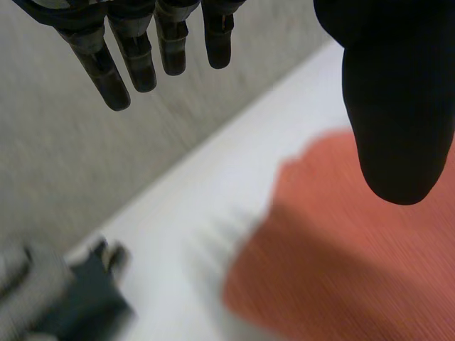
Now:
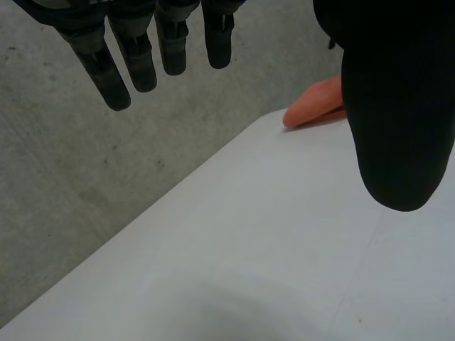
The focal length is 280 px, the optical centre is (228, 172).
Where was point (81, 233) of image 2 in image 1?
[171, 143]
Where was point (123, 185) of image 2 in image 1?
[206, 100]
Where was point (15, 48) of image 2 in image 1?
out of view
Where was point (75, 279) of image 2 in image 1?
[168, 182]
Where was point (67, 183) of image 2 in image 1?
[157, 96]
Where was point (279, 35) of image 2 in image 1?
out of view
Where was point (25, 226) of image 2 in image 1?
[126, 134]
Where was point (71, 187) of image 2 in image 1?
[160, 100]
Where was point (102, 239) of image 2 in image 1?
[189, 151]
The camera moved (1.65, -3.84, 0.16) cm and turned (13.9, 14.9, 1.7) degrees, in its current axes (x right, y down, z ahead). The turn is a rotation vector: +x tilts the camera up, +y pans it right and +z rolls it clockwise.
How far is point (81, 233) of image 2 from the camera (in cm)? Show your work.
In image 1: (171, 143)
Lens distortion: small
Without the rotation = (171, 143) rotated by (-13.9, -14.9, -1.7) degrees = (88, 215)
Parallax in y = 215 - 233 = -18 px
Pixels from centre = 215 - 172 = 43 px
Depth = (focal length · move down - pixels from centre · move ahead) / parallax = (280 · (-3.84) - 43 · 0.16) / (-18) = (-1075.2 - 6.88) / (-18) = -1082.08 / (-18) = 60.1 cm
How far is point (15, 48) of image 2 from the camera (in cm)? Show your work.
In image 1: out of view, so can't triangulate
Depth ≈ 53.9 cm
